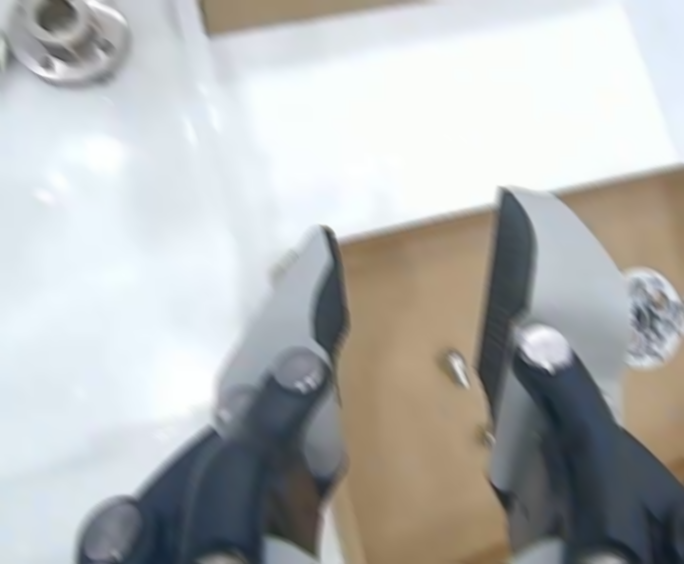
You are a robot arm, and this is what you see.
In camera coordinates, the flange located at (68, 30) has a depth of 277 millimeters.
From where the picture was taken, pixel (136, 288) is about 302 millimeters away.
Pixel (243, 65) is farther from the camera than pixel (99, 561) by 231 millimeters.
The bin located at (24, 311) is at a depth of 294 millimeters.
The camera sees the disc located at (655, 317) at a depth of 294 millimeters.
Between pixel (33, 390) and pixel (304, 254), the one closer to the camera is pixel (304, 254).
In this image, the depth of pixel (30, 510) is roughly 298 millimeters.
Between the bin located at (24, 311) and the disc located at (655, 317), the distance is 340 millimeters.
